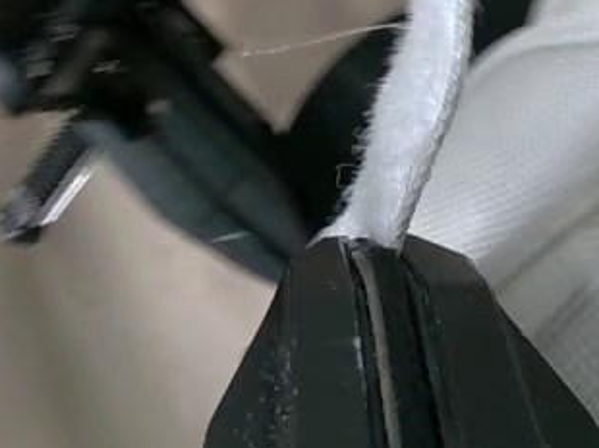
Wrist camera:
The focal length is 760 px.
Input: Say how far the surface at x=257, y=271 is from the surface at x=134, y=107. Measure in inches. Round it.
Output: About 2 inches.
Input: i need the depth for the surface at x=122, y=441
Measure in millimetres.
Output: Roughly 216 millimetres.
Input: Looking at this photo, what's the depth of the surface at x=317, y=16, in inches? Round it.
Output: That's 8 inches.
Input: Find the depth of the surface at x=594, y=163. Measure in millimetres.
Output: Roughly 104 millimetres.
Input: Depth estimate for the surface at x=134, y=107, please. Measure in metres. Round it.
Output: 0.17 metres, roughly.
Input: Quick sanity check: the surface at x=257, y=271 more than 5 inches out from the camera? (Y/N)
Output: Y
